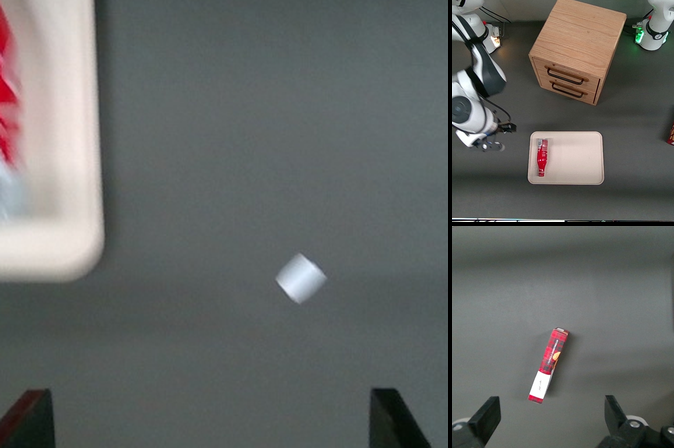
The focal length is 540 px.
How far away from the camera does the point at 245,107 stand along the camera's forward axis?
1.243ft

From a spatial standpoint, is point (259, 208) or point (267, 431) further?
point (267, 431)

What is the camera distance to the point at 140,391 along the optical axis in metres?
0.427

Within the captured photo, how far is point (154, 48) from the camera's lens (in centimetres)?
36.8

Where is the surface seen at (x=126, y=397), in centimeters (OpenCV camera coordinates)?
(-7.7, 13.6, 42.8)

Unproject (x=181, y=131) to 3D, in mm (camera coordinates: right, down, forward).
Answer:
(-30, -65, 381)

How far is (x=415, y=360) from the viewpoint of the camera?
42.8 centimetres

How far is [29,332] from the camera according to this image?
1.355 ft

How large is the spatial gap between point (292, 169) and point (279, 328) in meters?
0.124

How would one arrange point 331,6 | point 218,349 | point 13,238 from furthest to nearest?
point 218,349 → point 13,238 → point 331,6

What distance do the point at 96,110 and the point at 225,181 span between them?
0.103 meters

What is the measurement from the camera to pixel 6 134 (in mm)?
317

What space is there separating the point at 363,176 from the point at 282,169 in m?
0.060

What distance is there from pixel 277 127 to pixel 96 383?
0.240 meters

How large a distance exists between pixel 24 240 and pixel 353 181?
0.244 meters

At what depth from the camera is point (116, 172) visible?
0.387 meters

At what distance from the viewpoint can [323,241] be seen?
0.402 metres

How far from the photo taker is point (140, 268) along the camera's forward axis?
1.324 feet

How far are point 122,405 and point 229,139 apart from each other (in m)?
0.226

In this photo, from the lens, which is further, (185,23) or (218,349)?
(218,349)

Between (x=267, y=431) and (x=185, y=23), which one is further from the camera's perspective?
(x=267, y=431)

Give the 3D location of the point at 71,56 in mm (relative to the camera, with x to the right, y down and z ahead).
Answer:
(-104, -114, 366)

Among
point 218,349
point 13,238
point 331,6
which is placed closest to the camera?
point 331,6
